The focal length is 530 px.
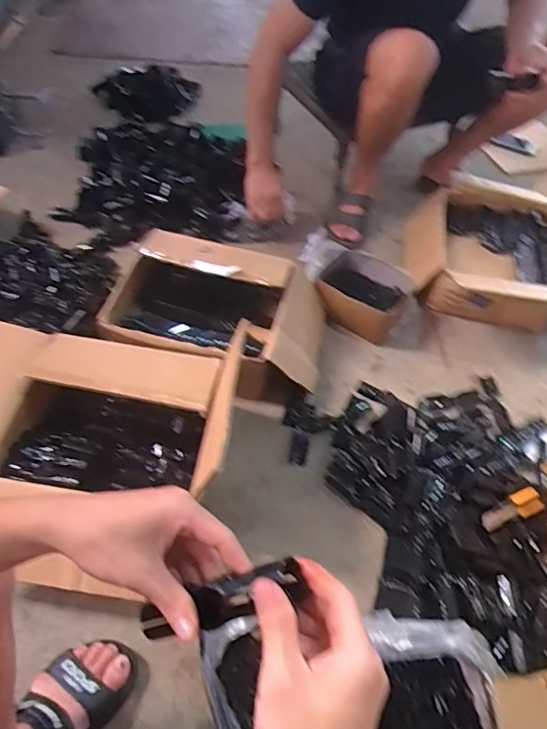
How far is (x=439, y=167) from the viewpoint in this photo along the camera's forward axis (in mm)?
1472

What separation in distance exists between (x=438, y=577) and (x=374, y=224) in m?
0.871

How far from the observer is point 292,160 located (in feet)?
4.825

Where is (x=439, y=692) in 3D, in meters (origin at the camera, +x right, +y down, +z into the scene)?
(0.225, 0.445, 0.715)

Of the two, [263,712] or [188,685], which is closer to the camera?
[263,712]

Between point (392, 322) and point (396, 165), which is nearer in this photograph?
point (392, 322)

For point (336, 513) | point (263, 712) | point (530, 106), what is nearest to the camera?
point (263, 712)

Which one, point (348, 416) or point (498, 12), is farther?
point (498, 12)

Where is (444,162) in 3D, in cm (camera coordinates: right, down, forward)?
(47.2, -55.9, 146.4)

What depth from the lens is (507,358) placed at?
1.198 metres

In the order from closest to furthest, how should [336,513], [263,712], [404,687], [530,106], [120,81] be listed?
[263,712]
[404,687]
[336,513]
[530,106]
[120,81]

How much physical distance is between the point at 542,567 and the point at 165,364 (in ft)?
2.318

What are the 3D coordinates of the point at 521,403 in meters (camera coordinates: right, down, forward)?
(0.516, 0.082, 1.101)

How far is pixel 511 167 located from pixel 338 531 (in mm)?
1297

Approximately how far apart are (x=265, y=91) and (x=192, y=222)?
44.7 cm

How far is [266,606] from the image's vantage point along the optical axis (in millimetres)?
338

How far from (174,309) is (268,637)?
0.814 m

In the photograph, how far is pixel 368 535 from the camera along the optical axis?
0.893 metres

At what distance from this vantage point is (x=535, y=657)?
2.584 ft

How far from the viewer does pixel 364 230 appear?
1357 mm

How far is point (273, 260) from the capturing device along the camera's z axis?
1064mm

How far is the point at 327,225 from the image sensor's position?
4.481 ft

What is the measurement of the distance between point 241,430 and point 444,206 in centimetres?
76.8
